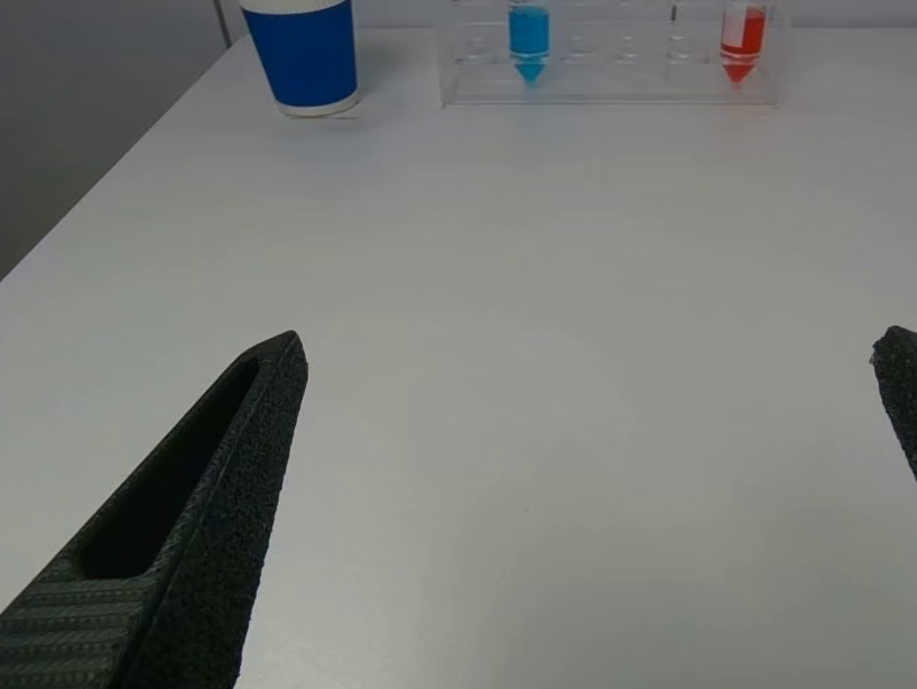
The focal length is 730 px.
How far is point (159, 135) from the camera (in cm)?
49.4
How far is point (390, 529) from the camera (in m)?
0.255
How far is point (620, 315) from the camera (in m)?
0.340
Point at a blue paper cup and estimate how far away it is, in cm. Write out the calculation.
Location: (322, 56)
Endpoints: (256, 46), (353, 39)
Apparent size = sqrt((353 - 256)^2 + (46 - 39)^2) = 97 px
Physical size ≈ 6.4 cm
Distance from the camera = focal length * physical size / apparent size = 730 * 6.4 / 97 = 48.2 cm
